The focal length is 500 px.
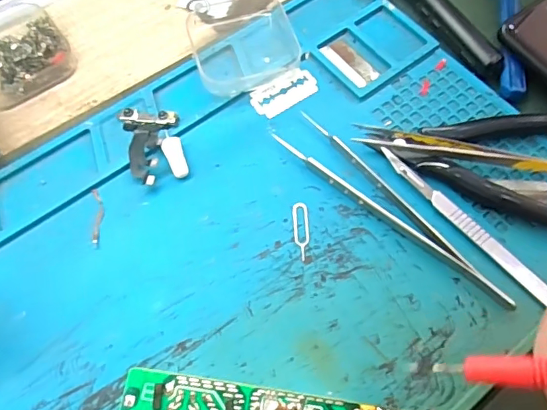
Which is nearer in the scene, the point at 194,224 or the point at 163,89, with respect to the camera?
the point at 194,224

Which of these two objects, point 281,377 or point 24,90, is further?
point 24,90

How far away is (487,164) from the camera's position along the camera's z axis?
0.288 metres

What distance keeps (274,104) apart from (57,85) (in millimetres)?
139

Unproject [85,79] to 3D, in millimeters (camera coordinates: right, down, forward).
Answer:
(-120, -80, 320)

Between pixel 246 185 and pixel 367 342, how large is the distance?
0.107 meters

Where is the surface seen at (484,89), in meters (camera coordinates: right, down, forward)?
(0.130, -0.071, 0.311)

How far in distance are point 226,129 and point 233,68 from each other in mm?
44

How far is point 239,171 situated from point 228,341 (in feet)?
0.314

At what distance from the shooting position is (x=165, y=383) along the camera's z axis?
0.216 meters

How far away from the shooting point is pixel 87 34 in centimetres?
33.3

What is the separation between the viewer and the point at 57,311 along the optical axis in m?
0.252

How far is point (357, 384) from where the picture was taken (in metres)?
0.237

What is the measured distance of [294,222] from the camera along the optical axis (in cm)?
27.3

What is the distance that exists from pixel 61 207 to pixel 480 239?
0.226m

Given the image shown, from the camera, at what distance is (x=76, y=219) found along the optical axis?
0.272 metres

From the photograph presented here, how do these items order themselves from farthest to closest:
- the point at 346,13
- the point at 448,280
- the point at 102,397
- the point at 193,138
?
the point at 346,13 → the point at 193,138 → the point at 448,280 → the point at 102,397

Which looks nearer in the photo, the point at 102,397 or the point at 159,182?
the point at 102,397

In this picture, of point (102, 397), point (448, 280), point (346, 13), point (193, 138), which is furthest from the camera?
point (346, 13)

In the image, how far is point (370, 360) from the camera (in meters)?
0.243

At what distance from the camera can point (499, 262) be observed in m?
0.259

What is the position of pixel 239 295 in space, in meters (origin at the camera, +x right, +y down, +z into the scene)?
(-0.017, 0.046, 0.257)
